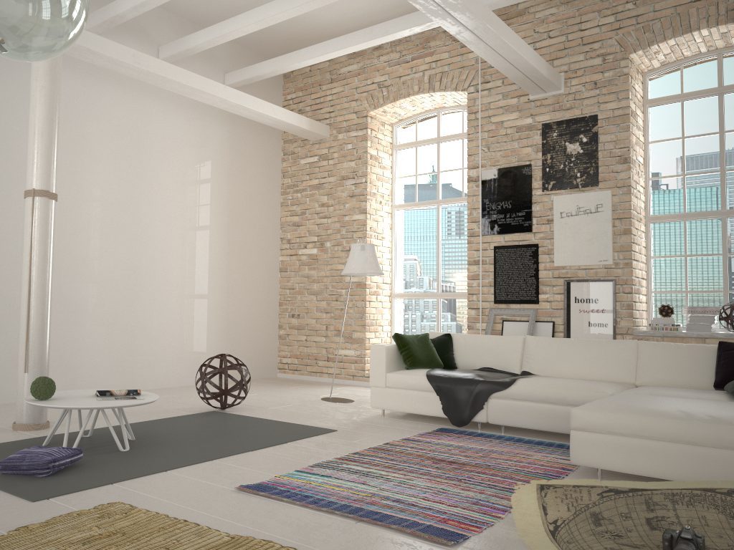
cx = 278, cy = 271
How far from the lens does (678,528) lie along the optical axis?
2.79 meters

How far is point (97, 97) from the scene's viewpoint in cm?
732

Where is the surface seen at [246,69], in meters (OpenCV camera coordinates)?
(-0.44, -2.72, 8.62)

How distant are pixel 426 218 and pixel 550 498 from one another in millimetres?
6276

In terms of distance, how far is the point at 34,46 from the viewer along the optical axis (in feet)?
7.87

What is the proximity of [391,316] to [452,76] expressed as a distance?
332cm

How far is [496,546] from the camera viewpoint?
8.79ft

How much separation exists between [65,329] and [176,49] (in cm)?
361

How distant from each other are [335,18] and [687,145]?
4365 mm

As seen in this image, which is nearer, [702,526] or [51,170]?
[702,526]

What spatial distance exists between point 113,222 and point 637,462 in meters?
5.74

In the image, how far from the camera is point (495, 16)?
18.7 ft

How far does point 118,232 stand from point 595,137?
540 centimetres

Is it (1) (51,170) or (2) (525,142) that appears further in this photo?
(2) (525,142)

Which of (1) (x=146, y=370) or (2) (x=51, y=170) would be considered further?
(1) (x=146, y=370)

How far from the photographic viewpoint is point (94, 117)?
728cm

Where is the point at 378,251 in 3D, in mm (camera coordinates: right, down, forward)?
(1392, -279, 8904)

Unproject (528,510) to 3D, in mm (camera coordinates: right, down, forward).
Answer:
(1133, 1083, 2899)

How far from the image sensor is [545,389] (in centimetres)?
502

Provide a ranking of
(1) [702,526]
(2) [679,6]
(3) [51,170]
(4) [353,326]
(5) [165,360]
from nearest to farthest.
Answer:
(1) [702,526] → (3) [51,170] → (2) [679,6] → (5) [165,360] → (4) [353,326]

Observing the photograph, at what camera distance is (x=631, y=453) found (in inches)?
144

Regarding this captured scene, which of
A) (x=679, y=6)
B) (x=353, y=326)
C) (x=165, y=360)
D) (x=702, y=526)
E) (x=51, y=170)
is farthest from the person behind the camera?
(x=353, y=326)

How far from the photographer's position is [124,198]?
7566 millimetres
